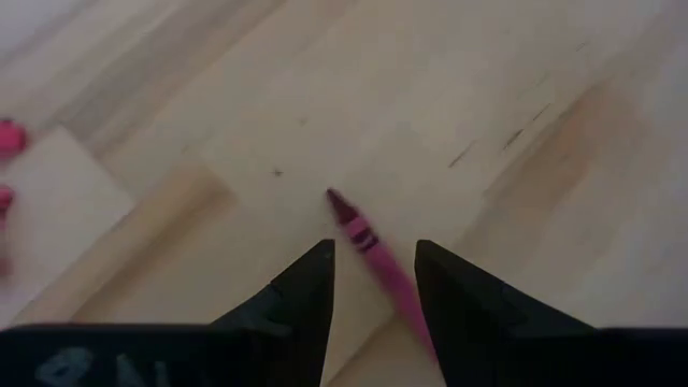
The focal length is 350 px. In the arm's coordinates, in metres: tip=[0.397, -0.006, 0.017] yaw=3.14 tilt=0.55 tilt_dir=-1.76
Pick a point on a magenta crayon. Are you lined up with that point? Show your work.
Magenta crayon: pixel (388, 272)
Where the gripper would land: (368, 258)
Error right in the image ~ 0.007 m
Error up in the image ~ -0.005 m
Image right, in the arm's axes = (cos(yaw), sin(yaw)) = (cos(3.14), sin(3.14)) = (-1.000, 0.002)
Image up, in the arm's axes = (-sin(yaw), cos(yaw)) = (-0.002, -1.000)
Move = error right * image right + error up * image up = 0.007 * (-1.000, 0.002) + (-0.005) * (-0.002, -1.000) = (-0.007, 0.005) m
Target = tip + move = (0.397, -0.006) + (-0.007, 0.005) = (0.390, -0.001) m
Distance to move = sqrt((-0.007)**2 + 0.005**2) = 0.009 m
Lined up (within 0.02 m)? 0.009 < 0.02, so yes
